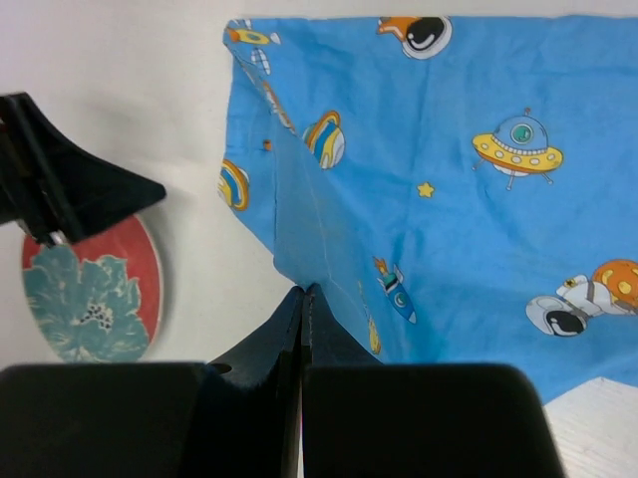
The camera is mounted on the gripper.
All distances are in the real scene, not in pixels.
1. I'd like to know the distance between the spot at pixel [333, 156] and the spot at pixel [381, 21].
11.0 cm
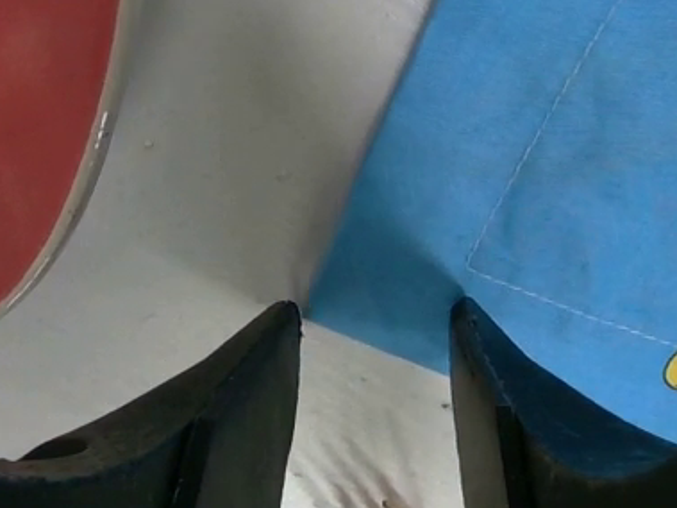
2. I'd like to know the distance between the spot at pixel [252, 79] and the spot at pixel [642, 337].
9.7 cm
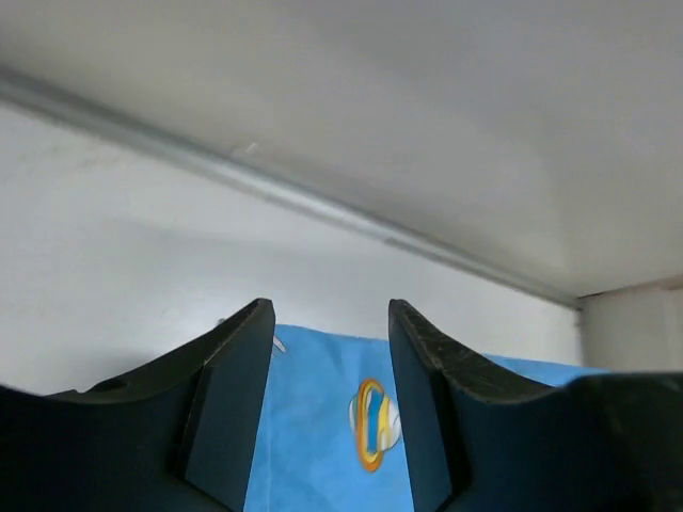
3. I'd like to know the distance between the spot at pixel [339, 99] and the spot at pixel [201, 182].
18.3 cm
